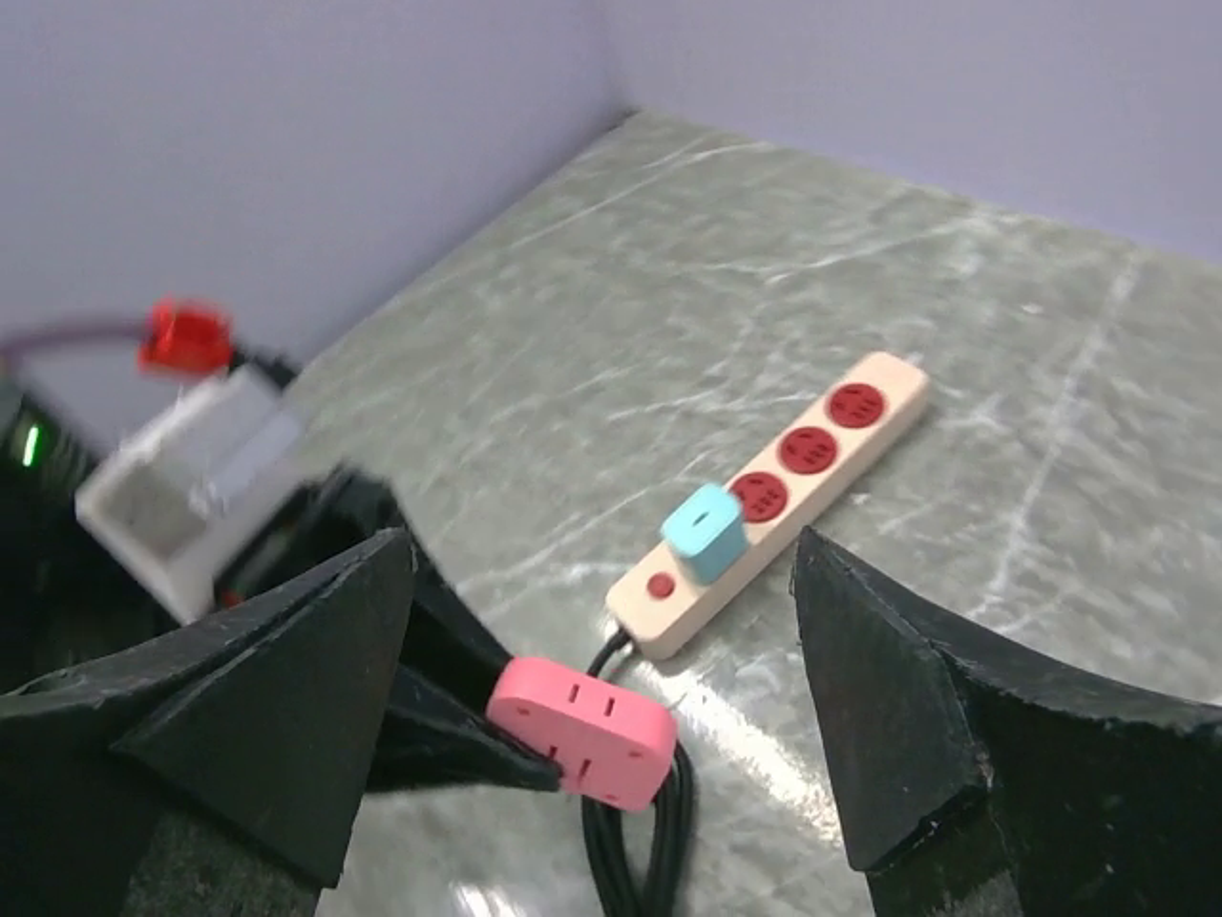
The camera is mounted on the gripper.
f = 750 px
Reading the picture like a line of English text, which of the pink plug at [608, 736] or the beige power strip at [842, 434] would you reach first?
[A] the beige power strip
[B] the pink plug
B
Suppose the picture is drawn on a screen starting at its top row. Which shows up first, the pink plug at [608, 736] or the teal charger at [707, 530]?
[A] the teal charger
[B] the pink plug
A
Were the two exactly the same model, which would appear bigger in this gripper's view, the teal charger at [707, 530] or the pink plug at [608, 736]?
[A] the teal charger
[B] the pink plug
B
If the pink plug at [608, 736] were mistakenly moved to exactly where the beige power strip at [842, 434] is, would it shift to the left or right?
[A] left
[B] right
B
